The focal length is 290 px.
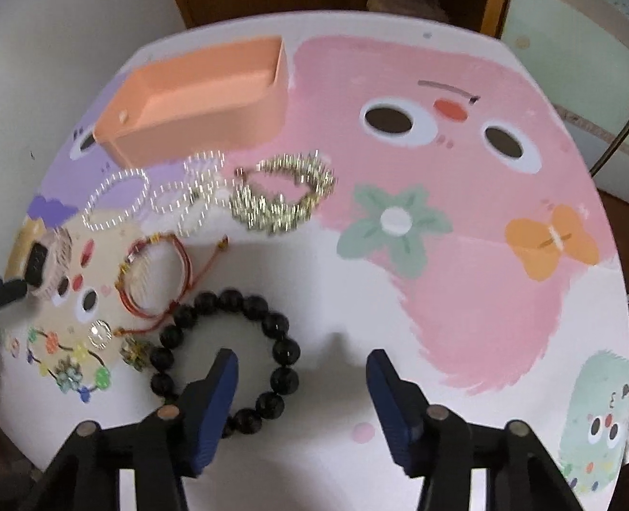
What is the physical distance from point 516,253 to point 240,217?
7.55 inches

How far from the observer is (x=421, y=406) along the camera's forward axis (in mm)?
76

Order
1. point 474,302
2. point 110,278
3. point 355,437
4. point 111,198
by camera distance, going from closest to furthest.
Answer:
point 355,437
point 474,302
point 110,278
point 111,198

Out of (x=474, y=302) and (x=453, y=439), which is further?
(x=474, y=302)

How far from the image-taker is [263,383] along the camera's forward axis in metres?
0.15

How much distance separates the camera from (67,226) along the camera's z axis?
8.31 inches

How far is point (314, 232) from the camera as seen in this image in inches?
7.22

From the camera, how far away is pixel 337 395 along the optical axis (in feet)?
0.47

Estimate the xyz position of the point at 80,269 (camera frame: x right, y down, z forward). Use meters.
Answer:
(-0.196, 0.007, 0.188)

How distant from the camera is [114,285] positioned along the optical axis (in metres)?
0.17

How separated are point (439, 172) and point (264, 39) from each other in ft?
0.69

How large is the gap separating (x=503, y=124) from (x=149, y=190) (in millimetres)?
330

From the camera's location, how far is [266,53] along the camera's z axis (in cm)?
24.4

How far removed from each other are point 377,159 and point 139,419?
9.59 inches

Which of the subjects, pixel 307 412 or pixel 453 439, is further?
pixel 307 412

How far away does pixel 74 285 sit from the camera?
0.600 feet

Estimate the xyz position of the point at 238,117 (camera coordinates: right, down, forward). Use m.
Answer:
(-0.053, -0.100, 0.188)

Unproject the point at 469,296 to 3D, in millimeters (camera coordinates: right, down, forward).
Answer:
(95, 23, 159)

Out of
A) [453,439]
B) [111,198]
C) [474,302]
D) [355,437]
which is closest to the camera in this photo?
[453,439]

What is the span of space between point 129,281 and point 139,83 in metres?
0.24

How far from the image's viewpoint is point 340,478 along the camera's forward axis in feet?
0.40

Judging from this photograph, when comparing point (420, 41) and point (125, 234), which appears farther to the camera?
point (420, 41)
